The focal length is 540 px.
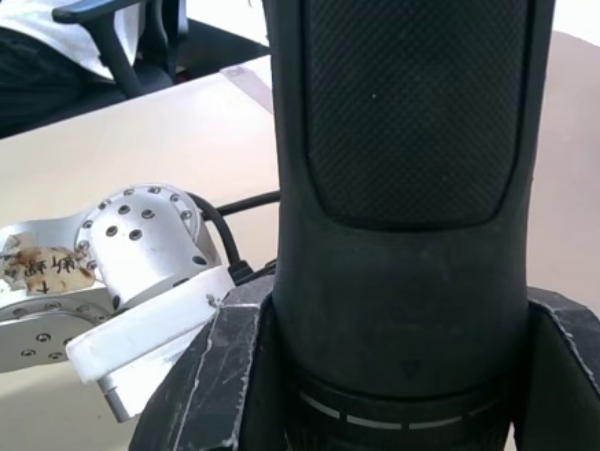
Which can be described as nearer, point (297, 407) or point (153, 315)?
point (297, 407)

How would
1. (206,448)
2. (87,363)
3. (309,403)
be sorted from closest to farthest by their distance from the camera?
(206,448), (309,403), (87,363)

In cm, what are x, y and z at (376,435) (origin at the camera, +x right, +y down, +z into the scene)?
(1.1, 3.0, 7.5)

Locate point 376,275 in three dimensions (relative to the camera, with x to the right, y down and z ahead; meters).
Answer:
(0.009, 0.006, 0.066)

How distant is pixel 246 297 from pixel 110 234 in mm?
163

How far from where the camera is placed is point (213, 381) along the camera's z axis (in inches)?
2.55

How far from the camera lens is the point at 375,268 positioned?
0.07 m

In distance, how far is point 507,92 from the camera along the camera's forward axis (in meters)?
0.06

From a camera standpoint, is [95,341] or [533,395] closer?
[533,395]

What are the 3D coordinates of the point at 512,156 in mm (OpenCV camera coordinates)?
(25, -8, 61)

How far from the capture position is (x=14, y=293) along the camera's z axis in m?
0.23

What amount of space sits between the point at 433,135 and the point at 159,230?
0.18 m

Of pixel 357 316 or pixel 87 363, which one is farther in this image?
pixel 87 363

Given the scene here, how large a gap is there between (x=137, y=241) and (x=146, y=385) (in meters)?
0.08

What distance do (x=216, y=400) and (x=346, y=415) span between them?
0.86 inches

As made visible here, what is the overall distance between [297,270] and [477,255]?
2.3 cm

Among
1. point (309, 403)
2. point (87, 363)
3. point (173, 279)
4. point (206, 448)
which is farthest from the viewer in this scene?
point (173, 279)

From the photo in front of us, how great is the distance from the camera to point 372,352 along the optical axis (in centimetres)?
7.0

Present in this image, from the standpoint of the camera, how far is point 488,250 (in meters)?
0.07

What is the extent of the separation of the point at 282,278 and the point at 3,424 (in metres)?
0.30

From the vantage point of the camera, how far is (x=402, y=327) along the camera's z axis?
0.222 feet

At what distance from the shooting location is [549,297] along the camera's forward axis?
7.9 centimetres

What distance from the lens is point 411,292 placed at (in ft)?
0.22
